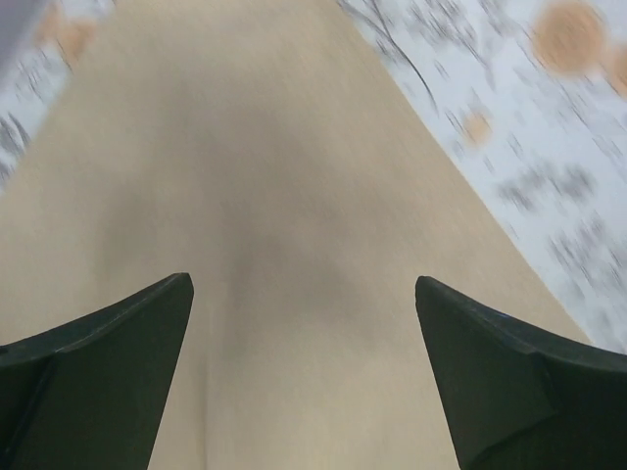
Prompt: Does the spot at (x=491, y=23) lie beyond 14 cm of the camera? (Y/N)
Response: Y

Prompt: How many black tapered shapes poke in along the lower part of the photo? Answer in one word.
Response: Two

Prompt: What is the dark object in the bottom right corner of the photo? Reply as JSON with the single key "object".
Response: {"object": "gripper finger"}

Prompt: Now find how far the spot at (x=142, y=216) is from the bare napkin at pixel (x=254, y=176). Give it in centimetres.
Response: 6.5 cm

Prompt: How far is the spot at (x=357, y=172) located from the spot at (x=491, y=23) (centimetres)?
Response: 10.4 cm

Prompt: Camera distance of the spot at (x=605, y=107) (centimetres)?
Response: 20.2 cm

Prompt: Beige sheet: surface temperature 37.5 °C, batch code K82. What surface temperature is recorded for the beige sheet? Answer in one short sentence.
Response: The beige sheet's surface temperature is 37.5 °C.

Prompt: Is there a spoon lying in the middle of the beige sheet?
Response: No, there is no spoon on the beige sheet.

